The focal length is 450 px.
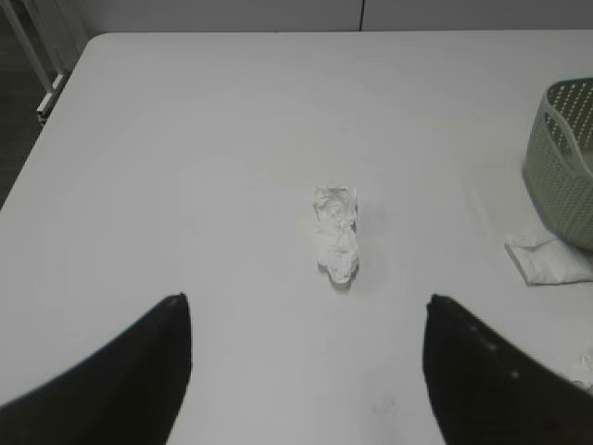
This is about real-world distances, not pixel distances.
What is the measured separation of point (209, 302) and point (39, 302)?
13.6 centimetres

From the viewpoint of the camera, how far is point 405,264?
1.301 ft

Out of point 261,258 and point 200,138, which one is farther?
point 200,138

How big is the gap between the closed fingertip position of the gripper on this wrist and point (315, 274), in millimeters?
270

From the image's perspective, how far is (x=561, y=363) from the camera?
0.34m

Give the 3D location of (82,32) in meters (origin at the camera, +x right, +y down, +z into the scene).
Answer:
(-0.293, -0.239, 0.631)

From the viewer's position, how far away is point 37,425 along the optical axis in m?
0.07

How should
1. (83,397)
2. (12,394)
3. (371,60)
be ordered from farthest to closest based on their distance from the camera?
(371,60) > (12,394) > (83,397)

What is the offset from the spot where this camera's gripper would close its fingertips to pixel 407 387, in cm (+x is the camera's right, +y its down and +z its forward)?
(7.7, 9.8, 20.8)

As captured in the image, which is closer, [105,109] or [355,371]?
[355,371]

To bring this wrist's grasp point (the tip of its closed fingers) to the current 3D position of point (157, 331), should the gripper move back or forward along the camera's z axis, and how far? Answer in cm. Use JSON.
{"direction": "back", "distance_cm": 2.4}

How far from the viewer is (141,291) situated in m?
0.38

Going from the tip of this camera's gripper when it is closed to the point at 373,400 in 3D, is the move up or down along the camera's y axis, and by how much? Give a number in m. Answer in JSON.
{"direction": "down", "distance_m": 0.105}

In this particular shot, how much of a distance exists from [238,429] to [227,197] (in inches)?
8.25

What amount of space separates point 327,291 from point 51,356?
215mm

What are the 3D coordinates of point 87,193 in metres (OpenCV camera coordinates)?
(-0.203, -0.014, 0.447)

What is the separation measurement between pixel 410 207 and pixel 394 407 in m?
0.19

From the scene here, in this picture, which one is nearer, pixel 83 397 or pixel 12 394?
pixel 83 397

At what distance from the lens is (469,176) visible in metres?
0.47

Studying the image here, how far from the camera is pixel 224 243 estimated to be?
0.41m

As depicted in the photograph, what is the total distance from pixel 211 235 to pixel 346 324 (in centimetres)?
14.5

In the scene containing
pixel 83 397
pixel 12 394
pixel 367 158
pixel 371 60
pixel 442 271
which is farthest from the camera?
pixel 371 60

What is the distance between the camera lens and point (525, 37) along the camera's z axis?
63.0 cm

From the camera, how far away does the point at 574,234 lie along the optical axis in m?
0.39

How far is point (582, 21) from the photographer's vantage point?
640 mm

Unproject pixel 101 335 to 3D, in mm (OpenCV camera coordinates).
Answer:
(-150, 98, 354)
